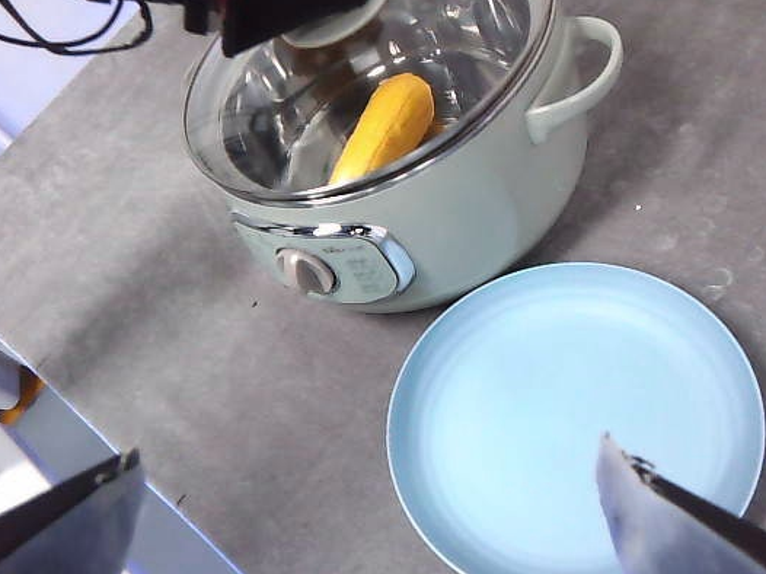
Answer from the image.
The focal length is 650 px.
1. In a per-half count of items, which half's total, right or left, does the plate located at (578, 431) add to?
right
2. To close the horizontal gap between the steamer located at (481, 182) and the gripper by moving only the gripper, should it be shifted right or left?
right
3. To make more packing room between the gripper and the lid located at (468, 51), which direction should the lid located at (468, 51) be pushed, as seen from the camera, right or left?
right
